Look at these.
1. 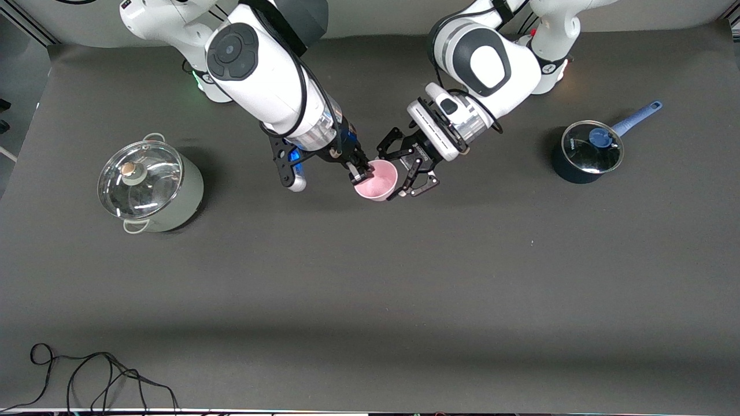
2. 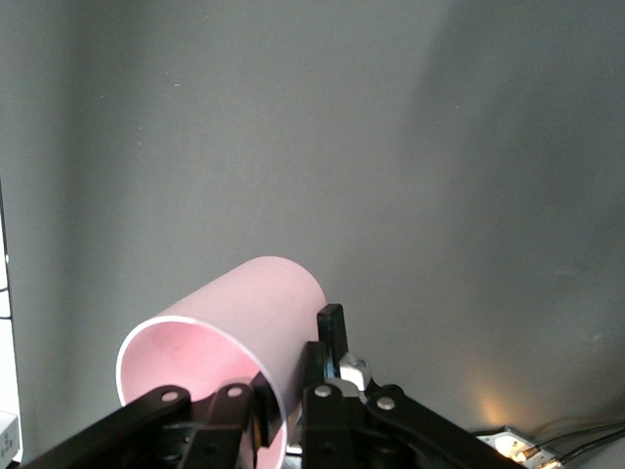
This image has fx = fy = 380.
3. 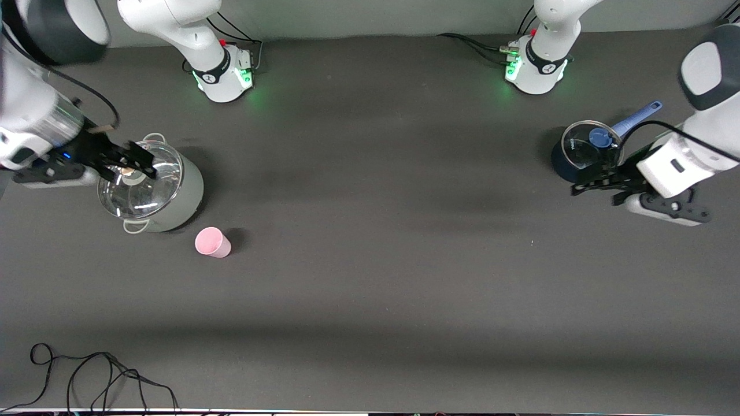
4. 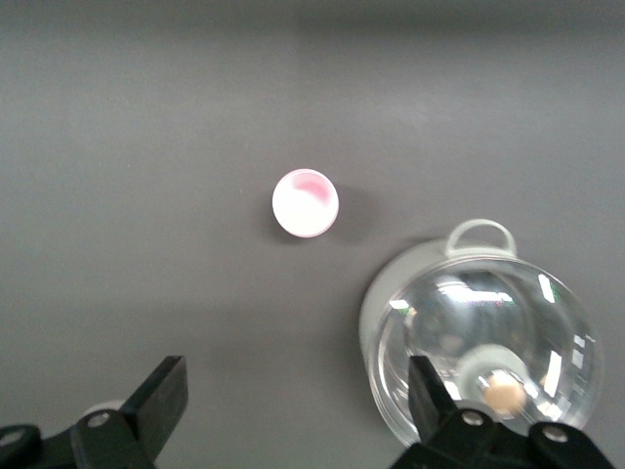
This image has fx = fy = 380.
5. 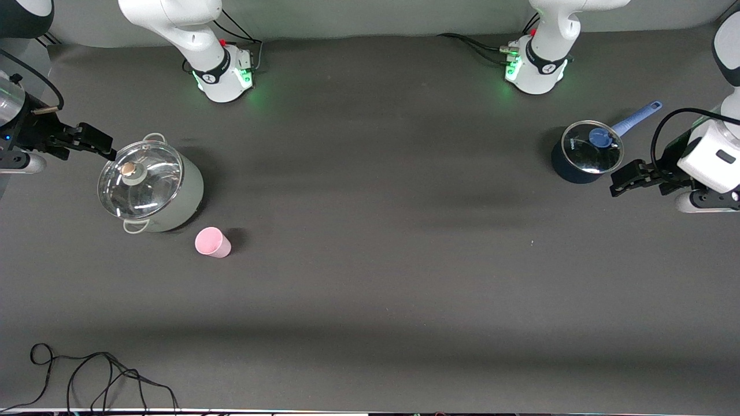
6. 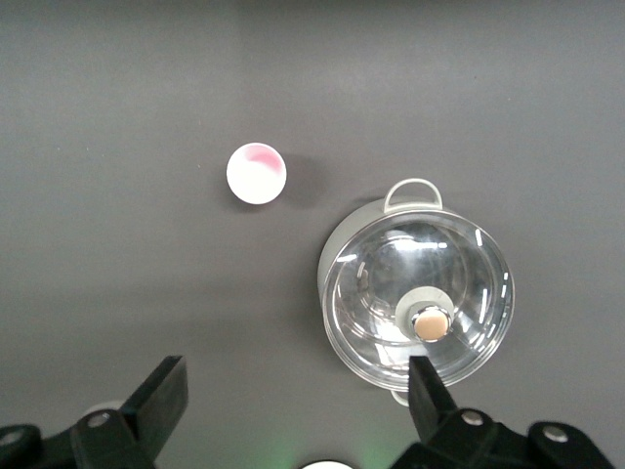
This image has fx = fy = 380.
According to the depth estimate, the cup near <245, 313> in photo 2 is 14.0 centimetres from the camera.
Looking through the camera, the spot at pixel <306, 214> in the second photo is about 54.8 centimetres away.
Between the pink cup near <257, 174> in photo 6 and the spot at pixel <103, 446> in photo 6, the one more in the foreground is the spot at pixel <103, 446> in photo 6.
